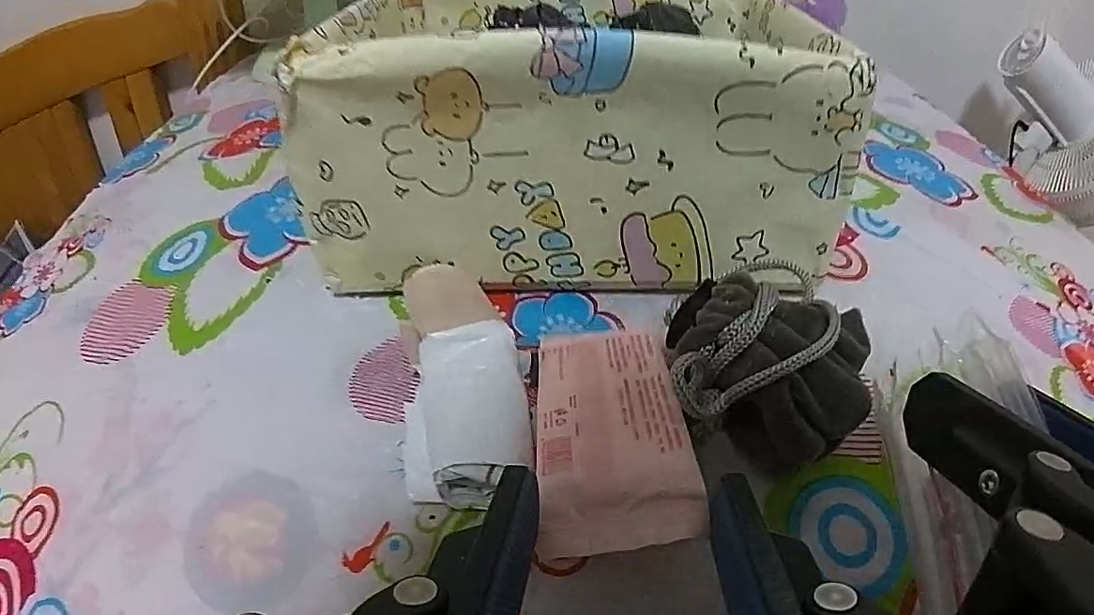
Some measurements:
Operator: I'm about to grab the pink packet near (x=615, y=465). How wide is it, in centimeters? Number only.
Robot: 3.8
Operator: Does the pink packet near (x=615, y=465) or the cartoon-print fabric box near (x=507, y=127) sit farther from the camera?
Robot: cartoon-print fabric box
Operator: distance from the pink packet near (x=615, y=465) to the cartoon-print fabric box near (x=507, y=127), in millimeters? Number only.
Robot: 103
